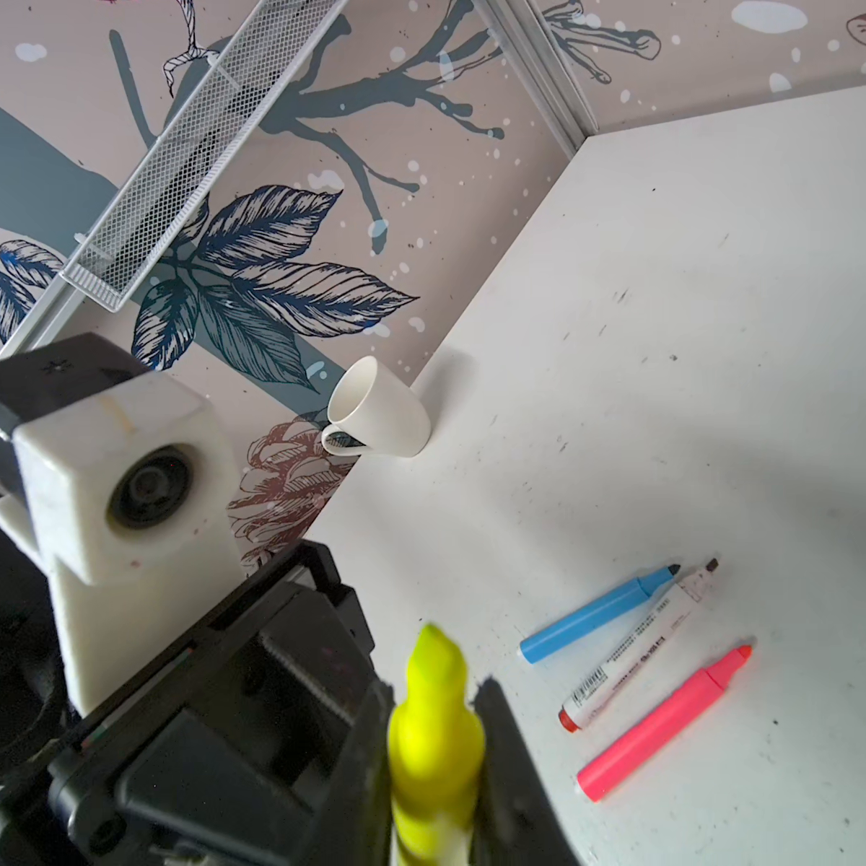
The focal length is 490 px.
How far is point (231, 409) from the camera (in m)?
0.636
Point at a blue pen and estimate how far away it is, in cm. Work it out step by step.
Pixel: (636, 590)
Edges: (522, 654), (680, 567)
Span in the image = √((680 − 522)² + (654 − 567)²) = 180 px
Actual span ≈ 11.8 cm
Depth = focal length × actual span / span in the image = 490 × 11.8 / 180 = 32.1 cm
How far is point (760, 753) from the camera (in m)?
0.242
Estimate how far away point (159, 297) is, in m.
0.562
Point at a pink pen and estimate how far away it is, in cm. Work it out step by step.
Pixel: (621, 759)
Edges: (583, 791), (751, 647)
Span in the image = √((751 − 583)² + (791 − 647)²) = 221 px
Actual span ≈ 11.9 cm
Depth = focal length × actual span / span in the image = 490 × 11.9 / 221 = 26.4 cm
